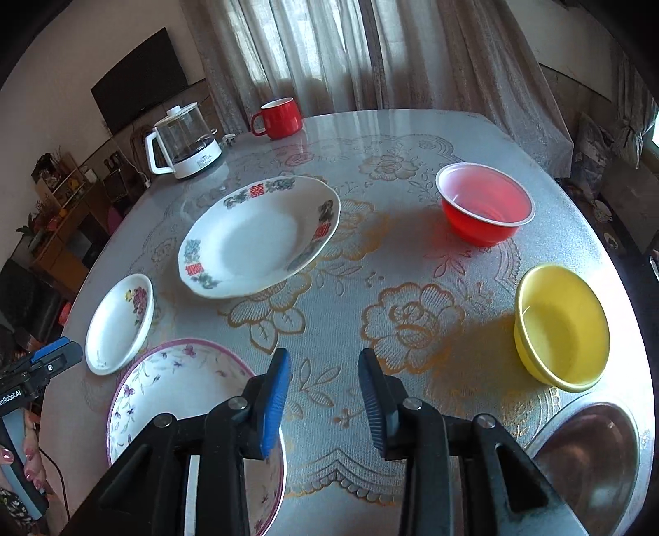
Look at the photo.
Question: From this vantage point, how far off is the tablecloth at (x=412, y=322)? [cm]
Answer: ~20.6 centimeters

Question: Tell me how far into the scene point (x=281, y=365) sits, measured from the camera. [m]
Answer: ~0.102 meters

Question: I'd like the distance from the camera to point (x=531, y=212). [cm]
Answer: ~18.0 centimeters

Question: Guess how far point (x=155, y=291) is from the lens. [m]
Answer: ~0.298 meters

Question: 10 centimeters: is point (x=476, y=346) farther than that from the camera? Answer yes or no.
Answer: yes

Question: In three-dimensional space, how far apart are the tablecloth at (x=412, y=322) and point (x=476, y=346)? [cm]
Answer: ~6.1 centimeters

